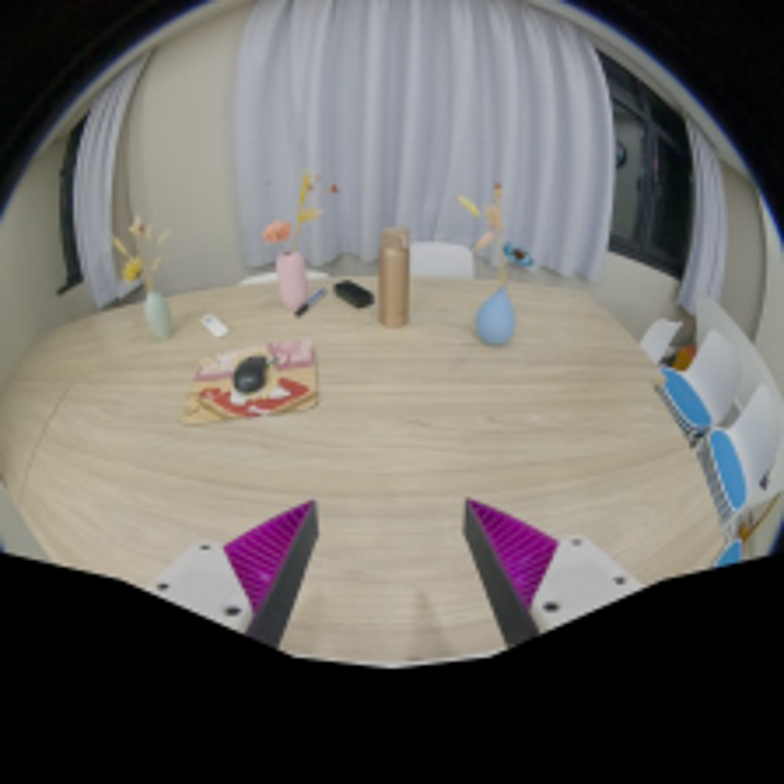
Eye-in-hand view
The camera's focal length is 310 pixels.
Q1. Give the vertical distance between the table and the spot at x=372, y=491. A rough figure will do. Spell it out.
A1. Zero centimetres

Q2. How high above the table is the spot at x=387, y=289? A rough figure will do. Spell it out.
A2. Nine centimetres

